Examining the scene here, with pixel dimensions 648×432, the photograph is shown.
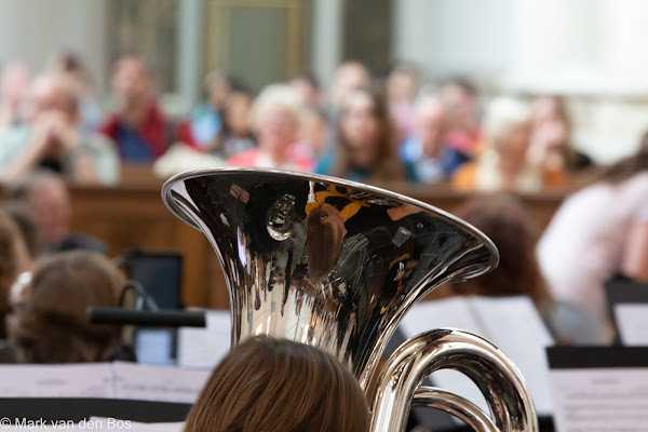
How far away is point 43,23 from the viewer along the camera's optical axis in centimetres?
2537

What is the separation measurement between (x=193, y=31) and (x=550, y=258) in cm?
1792

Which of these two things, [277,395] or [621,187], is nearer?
[277,395]

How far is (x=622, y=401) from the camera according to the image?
13.0ft

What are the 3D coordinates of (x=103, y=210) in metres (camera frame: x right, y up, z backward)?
(-1.00, 0.03, -11.13)

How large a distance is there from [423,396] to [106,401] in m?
0.45

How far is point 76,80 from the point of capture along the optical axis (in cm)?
1679

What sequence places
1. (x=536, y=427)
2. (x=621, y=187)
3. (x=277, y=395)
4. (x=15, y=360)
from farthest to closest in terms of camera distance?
1. (x=621, y=187)
2. (x=15, y=360)
3. (x=536, y=427)
4. (x=277, y=395)

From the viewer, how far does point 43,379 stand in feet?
11.6

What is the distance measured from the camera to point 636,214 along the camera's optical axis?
8.80 metres

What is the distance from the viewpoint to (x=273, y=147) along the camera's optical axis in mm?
11505

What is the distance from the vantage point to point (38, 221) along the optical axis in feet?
29.1

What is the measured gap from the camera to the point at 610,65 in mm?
21674

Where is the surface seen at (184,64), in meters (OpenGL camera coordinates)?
(-1.52, 1.65, -26.78)

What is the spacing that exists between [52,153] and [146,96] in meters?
2.33

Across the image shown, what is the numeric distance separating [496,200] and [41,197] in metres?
2.59

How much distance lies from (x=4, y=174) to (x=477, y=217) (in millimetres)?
5436

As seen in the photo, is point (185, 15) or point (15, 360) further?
point (185, 15)

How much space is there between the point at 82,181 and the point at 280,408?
9.42 metres

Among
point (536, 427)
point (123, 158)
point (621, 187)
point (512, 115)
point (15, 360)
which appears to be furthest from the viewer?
point (123, 158)

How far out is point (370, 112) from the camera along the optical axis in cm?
1227

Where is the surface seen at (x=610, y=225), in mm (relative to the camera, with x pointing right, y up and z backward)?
(1037, -33, -8896)

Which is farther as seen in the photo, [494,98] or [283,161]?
[494,98]
